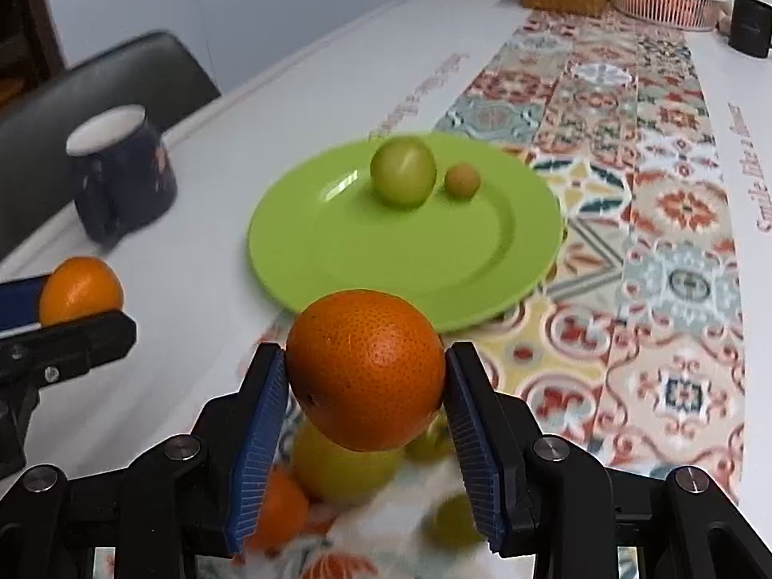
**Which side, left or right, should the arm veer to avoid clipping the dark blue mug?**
Right.

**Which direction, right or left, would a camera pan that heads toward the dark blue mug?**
Left.

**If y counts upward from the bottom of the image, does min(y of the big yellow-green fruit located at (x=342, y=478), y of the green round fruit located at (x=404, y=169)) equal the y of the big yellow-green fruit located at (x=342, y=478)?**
Yes.

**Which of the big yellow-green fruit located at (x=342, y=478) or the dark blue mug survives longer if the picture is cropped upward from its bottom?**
The dark blue mug.

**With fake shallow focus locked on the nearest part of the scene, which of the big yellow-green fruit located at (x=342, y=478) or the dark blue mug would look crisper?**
The big yellow-green fruit.

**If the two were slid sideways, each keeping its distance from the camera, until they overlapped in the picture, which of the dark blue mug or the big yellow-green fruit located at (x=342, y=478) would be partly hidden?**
The dark blue mug.

